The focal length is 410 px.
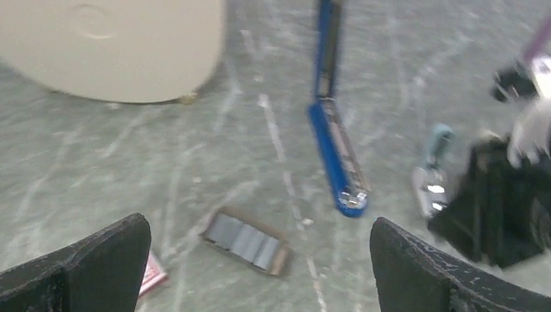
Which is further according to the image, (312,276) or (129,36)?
(312,276)

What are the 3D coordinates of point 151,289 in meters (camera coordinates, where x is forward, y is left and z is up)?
(0.377, 0.117, -0.127)

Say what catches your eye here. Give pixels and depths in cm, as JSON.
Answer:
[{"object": "staples", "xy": [246, 240], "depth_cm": 41.3}]

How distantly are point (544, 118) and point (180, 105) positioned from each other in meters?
0.368

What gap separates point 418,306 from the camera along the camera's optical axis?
0.098 m

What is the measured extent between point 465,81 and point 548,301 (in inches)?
23.14

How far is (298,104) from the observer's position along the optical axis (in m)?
0.522

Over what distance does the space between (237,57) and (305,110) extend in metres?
0.117

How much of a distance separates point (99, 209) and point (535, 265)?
1.611 ft

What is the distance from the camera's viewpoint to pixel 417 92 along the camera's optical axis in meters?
0.570

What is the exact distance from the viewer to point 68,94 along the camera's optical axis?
468 millimetres

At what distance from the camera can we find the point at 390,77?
57.6 cm

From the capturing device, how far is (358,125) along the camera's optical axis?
0.521m

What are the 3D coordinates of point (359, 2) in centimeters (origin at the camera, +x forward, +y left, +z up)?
(64.6, -13.1, 24.0)

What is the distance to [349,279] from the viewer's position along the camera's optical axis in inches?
16.43

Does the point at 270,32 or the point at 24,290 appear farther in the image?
the point at 270,32

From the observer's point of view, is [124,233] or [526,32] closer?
[124,233]

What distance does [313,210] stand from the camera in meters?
0.450
